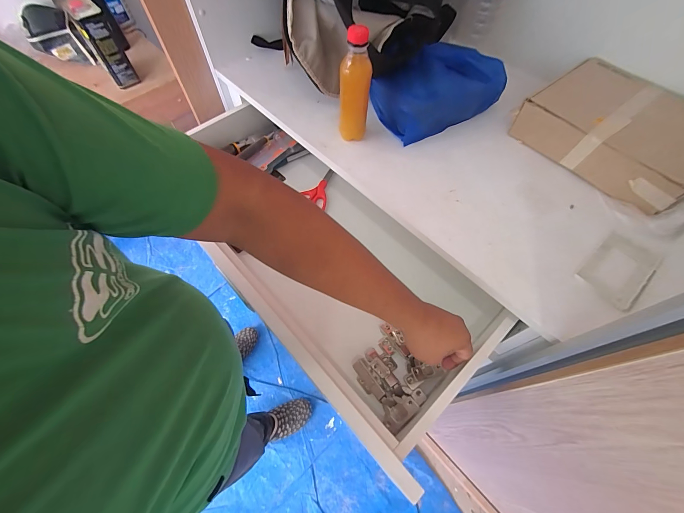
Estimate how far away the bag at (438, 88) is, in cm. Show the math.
Edge pixels: (379, 121), (500, 60)
Physical span ≈ 25.7 cm
Span in the image = √((500 - 379)² + (121 - 60)²) = 136 px
Focal length ≈ 300 px
Distance = focal length · physical span / span in the image = 300 · 25.7 / 136 = 56.7 cm
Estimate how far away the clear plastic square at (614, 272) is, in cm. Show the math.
Edge pixels: (638, 244), (602, 298)
Physical span ≈ 9.2 cm
Span in the image = √((638 - 602)² + (298 - 244)²) = 65 px
Distance = focal length · physical span / span in the image = 300 · 9.2 / 65 = 42.5 cm
